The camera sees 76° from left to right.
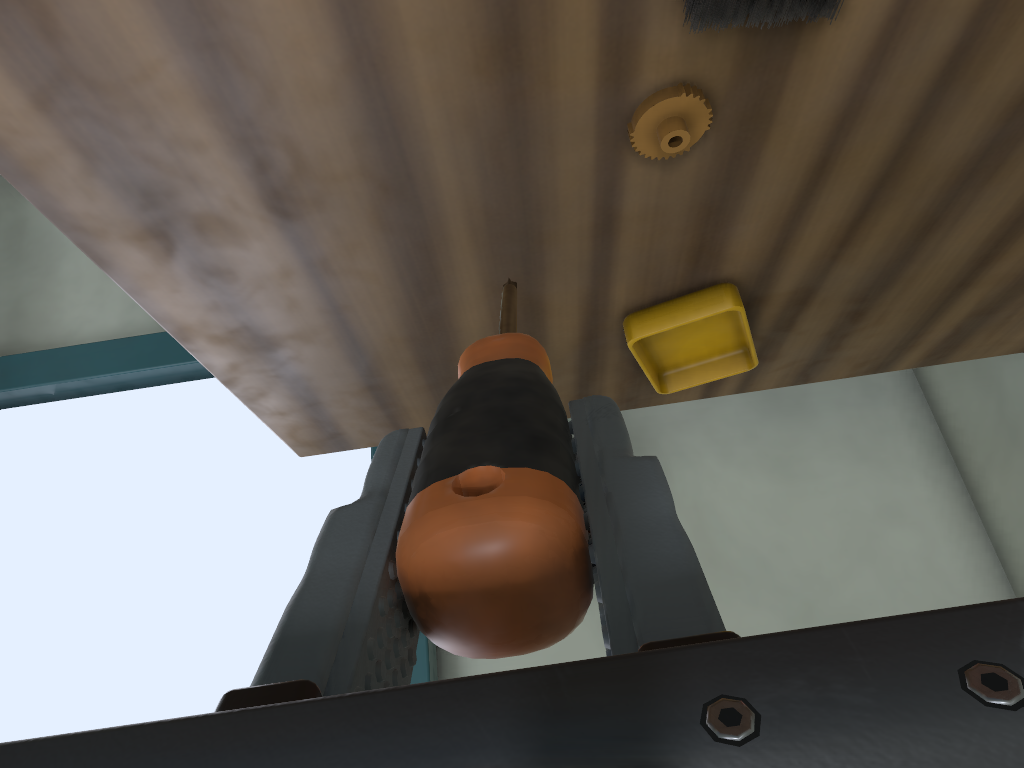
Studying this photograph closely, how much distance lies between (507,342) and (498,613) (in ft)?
0.296

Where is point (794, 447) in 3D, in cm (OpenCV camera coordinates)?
(29.6, 6.7, 69.3)

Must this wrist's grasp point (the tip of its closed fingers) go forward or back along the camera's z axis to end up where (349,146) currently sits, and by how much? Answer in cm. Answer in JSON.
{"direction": "forward", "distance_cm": 11.7}

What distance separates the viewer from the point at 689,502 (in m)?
0.677

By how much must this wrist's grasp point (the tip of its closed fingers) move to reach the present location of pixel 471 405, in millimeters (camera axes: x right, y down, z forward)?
(-7, -11, -15)

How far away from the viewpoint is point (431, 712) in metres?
0.061

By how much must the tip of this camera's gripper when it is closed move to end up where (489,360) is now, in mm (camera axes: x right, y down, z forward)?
(-4, -21, 17)

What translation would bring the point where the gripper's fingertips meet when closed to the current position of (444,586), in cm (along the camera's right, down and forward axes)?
(-0.8, 1.5, -5.2)

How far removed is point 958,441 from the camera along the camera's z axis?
0.660 meters

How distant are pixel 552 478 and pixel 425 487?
22 mm

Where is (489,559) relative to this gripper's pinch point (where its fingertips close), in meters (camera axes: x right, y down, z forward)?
(-0.002, 0.011, -0.054)

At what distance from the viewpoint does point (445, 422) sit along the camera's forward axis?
0.133 meters

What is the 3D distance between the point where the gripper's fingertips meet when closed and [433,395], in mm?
323

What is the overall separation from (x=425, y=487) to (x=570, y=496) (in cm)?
2.4

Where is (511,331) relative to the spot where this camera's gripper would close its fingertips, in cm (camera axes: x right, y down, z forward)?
(0.2, -3.3, 6.5)

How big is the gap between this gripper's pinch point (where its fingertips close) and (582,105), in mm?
172

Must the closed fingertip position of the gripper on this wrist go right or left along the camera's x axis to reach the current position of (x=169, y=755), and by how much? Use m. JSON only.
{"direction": "left", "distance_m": 0.030}

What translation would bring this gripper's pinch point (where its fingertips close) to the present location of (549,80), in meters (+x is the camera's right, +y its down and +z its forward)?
(0.016, -0.131, 0.101)

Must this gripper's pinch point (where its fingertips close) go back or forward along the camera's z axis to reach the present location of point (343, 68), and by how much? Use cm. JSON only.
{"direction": "forward", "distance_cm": 8.6}

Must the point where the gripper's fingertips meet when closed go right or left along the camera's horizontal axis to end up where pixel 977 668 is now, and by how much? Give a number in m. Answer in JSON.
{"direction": "right", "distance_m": 0.040}
